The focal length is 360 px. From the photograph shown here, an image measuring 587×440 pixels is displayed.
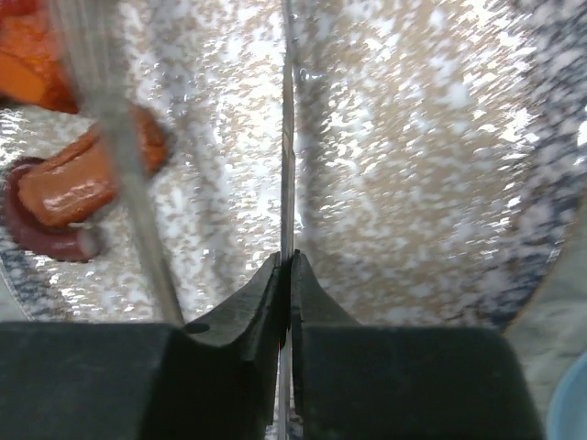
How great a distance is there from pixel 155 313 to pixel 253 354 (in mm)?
147

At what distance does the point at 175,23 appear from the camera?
15.6 centimetres

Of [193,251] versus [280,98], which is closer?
[280,98]

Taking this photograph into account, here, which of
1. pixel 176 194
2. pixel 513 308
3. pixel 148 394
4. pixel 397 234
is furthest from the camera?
pixel 176 194

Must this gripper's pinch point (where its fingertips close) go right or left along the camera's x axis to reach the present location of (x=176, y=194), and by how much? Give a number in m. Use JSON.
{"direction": "left", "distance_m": 0.053}

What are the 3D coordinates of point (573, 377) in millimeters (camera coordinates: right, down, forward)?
(111, 65, 145)

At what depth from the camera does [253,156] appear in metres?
0.157

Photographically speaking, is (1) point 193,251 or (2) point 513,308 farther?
(1) point 193,251

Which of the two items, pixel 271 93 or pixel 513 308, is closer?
pixel 513 308

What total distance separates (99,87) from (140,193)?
5.2 cm

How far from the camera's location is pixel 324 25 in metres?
0.142

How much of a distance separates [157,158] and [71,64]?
0.052 m

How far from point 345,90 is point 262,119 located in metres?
0.037

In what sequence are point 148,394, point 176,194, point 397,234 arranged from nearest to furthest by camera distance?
point 148,394 < point 397,234 < point 176,194

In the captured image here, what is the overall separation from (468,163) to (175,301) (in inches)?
5.77

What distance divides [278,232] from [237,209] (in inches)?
0.85

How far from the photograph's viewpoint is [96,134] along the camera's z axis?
16.2 centimetres

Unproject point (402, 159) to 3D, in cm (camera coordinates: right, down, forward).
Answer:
(4.0, -2.3, 14.3)

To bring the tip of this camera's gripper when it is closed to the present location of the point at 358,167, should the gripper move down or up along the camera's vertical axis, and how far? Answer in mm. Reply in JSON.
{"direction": "up", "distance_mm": 39}

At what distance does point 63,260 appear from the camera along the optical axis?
0.574 feet

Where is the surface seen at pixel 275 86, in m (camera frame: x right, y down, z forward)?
(-0.010, -0.055, 0.150)

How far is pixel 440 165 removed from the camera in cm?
13.9

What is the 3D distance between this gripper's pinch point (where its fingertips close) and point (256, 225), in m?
0.025

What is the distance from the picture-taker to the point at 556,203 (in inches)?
4.78

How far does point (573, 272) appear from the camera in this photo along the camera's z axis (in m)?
0.142

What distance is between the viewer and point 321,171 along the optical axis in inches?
5.96

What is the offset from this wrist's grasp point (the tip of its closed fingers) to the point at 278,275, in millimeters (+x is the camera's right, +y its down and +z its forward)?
(-2, 0, -34)
